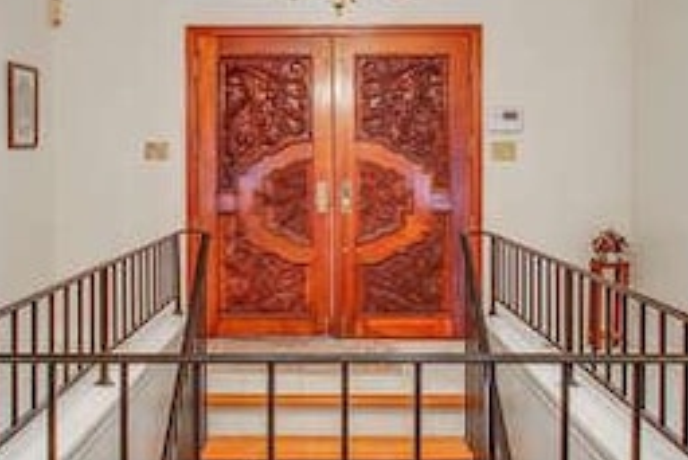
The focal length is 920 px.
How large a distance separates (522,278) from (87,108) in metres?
3.07

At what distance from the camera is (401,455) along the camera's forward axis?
4.58 metres

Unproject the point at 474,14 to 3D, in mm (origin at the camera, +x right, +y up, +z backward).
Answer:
(863, 1432, -6069)

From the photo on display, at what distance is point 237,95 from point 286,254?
3.62 ft

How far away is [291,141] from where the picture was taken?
6.10 meters

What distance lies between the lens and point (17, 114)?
5364mm

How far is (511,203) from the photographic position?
20.0 ft

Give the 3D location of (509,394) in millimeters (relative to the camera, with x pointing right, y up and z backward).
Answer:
(790, -778, -4472)

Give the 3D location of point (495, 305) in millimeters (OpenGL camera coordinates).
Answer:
(859, -419, -5270)

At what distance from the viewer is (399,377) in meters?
5.32

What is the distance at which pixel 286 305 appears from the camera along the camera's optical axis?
6162 millimetres

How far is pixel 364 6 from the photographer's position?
5975 mm

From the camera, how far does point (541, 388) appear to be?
3.84 metres

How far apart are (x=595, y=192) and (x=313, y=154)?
1887 millimetres

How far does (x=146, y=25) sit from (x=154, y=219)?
1288 mm

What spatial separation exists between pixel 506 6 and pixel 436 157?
1.10 metres

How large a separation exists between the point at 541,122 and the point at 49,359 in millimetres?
4706

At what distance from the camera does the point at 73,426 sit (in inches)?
122
